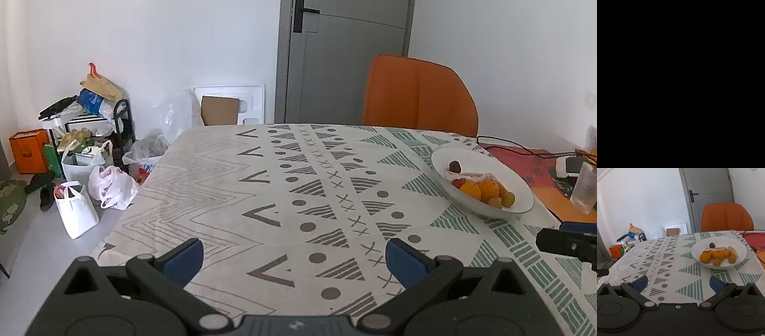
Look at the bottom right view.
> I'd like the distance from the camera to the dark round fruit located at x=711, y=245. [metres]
~0.382 metres
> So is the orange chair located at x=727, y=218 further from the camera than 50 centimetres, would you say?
yes
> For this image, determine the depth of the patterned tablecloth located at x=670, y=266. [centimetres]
~35.2 centimetres
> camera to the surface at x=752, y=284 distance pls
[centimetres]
~7.1 centimetres
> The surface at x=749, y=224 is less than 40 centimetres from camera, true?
no
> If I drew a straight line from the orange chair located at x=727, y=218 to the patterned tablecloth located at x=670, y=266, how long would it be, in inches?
~27.1 inches
